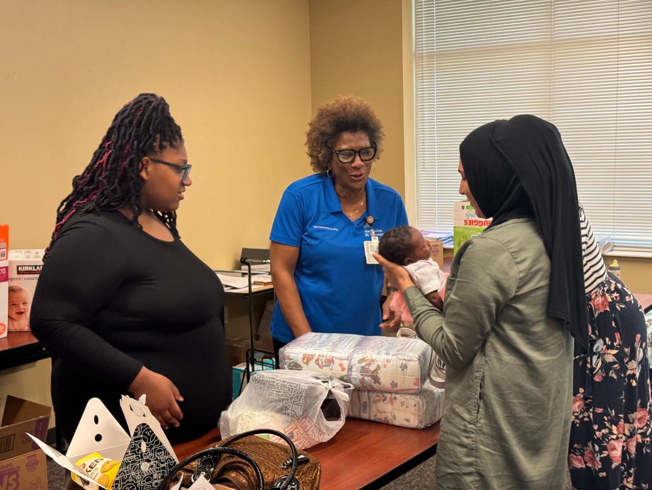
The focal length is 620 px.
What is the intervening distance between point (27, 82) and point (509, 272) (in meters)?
2.90

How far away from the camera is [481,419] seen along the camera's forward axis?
1.35 m

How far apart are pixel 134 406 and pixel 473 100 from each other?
4303mm

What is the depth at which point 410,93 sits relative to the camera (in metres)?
5.02

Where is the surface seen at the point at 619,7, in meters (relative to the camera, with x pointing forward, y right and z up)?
(4.29, 2.04, 1.65)

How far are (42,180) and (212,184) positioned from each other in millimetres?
1250

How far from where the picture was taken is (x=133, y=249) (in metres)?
1.54

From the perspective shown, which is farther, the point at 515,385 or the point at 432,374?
the point at 432,374

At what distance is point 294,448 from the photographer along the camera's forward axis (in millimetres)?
1156

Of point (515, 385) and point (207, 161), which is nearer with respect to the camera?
point (515, 385)

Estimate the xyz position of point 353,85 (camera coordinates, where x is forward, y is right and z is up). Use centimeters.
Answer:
(505, 22, 130)

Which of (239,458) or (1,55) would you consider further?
(1,55)

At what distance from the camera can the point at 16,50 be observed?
10.4ft

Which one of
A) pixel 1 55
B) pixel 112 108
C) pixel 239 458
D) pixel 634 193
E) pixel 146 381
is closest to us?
pixel 239 458

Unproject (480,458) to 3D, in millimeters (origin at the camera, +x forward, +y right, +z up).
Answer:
(1353, 339, -468)

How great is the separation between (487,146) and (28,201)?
107 inches

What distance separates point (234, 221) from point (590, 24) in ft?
9.56

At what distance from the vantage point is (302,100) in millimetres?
5227

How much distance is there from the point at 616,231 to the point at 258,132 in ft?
9.02

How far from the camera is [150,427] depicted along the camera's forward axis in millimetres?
1161

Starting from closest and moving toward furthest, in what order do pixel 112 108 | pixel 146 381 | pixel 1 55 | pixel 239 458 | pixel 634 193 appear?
pixel 239 458
pixel 146 381
pixel 1 55
pixel 112 108
pixel 634 193

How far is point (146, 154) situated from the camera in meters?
1.62

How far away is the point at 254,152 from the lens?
15.5 ft
